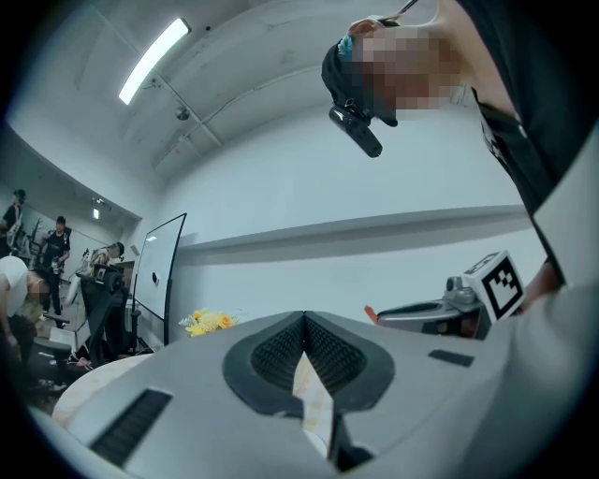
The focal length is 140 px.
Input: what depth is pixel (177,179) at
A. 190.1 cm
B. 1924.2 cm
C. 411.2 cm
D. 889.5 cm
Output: A.
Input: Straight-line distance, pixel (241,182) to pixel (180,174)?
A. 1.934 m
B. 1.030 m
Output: A.
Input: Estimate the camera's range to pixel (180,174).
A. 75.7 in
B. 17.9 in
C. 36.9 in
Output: A.
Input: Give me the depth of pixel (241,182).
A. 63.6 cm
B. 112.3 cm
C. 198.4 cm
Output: B.
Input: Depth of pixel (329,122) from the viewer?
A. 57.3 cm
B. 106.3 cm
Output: B.
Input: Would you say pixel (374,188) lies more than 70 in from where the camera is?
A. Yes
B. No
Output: B.
